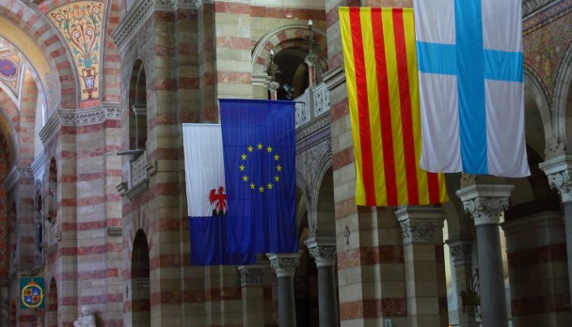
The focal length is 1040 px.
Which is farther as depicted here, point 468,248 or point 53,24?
point 53,24

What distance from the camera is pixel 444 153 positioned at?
12.4m

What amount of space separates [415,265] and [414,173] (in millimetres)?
2072

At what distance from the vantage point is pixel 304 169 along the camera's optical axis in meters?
21.4

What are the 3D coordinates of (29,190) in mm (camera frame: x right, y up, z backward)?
(-10803, -1133, -43633)

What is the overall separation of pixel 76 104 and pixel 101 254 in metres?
5.14

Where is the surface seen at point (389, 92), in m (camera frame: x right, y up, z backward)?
(1.40, 0.96, -14.08)

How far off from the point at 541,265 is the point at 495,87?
694 centimetres

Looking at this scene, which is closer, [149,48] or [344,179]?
[344,179]

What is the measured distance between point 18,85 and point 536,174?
1151 inches

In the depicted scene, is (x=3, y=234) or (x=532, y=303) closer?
(x=532, y=303)

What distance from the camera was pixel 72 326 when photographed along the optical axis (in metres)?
33.7

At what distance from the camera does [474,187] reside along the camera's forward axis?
1576cm

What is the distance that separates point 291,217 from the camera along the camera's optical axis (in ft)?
61.0

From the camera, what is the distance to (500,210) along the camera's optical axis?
1585 centimetres

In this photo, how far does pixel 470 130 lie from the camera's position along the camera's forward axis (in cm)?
1247

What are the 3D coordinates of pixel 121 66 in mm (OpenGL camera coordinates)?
(-4228, 2508, -26690)

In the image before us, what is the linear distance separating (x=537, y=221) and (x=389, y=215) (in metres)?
4.27

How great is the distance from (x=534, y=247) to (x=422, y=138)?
24.3 ft

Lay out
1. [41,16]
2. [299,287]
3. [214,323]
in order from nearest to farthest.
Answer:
1. [214,323]
2. [299,287]
3. [41,16]

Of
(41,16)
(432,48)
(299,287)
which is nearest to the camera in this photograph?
(432,48)

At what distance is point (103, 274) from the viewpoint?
33607 mm

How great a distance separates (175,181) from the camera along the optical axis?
22.8 m
